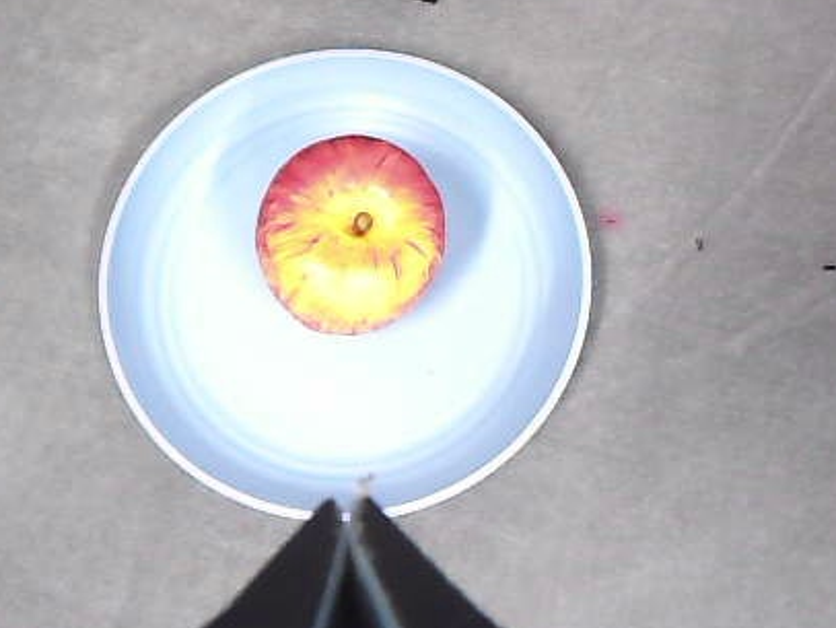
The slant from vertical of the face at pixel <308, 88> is 35°.
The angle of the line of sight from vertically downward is 15°.
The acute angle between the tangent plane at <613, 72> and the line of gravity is 90°.
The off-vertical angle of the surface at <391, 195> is 80°.
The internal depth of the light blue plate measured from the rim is 0.9 inches.
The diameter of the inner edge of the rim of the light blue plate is 7.4 inches.
